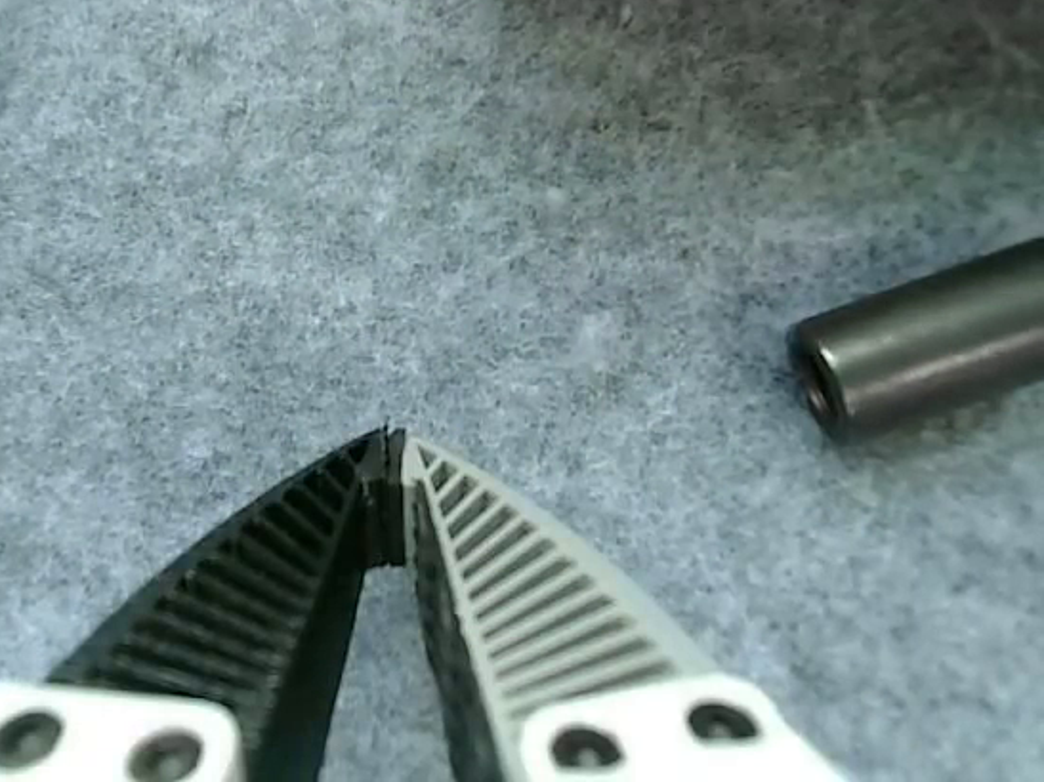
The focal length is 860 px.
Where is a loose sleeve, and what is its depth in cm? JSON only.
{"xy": [932, 353], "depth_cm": 10.9}
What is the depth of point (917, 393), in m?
0.11
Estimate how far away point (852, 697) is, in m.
0.12
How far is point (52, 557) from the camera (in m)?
0.14
